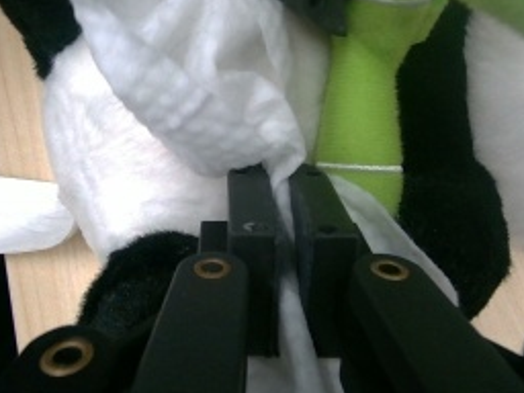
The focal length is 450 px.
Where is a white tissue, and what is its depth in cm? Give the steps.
Position in the image: (17, 220)
Opposite edges: (11, 252), (19, 181)
Apparent span = √((19 - 11)² + (252 - 181)²) = 71 px
Actual span ≈ 3.2 cm
Depth = focal length × actual span / apparent span = 450 × 3.2 / 71 = 20.3 cm
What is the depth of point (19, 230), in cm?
19.2
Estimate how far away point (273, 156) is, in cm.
8.2
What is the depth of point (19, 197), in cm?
19.7
